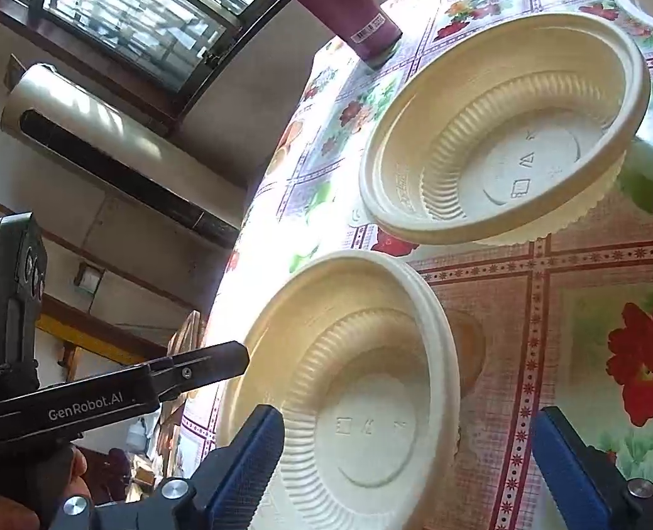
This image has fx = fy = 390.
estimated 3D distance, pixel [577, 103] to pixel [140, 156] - 72.1 inches
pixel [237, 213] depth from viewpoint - 76.5 inches
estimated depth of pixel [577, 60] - 5.7 inches
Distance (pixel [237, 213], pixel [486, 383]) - 74.9 inches
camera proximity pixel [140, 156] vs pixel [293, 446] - Pixel [293, 446]
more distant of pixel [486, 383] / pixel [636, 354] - Pixel [486, 383]
